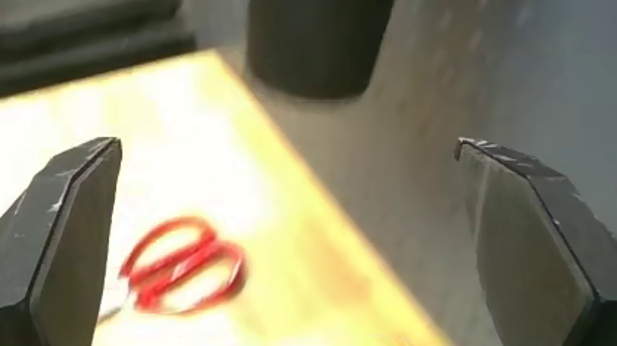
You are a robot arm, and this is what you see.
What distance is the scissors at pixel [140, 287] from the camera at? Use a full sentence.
Relative to the camera, the scissors at pixel [140, 287] sits at a depth of 43.0 cm.
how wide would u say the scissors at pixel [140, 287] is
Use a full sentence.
To fit around the scissors at pixel [140, 287], the fingers should spread 9.5 cm.
